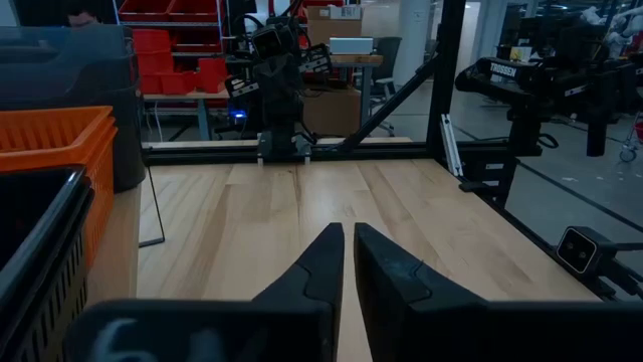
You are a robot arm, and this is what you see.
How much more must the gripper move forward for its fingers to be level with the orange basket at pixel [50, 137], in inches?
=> 4.9 in
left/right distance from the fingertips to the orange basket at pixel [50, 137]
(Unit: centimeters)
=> 20.2 cm to the left
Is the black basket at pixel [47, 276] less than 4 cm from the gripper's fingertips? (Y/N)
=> N
